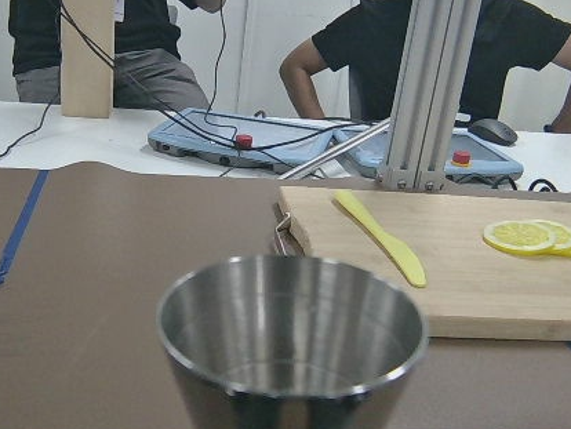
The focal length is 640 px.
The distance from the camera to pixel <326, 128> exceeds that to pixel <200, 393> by 1.04 meters.
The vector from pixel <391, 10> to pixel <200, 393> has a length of 1.66 meters.
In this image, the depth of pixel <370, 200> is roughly 0.63 meters.
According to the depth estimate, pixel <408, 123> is 0.69 meters from the camera.
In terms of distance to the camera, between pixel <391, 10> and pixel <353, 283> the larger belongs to pixel <391, 10>.
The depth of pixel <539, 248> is 0.56 meters.
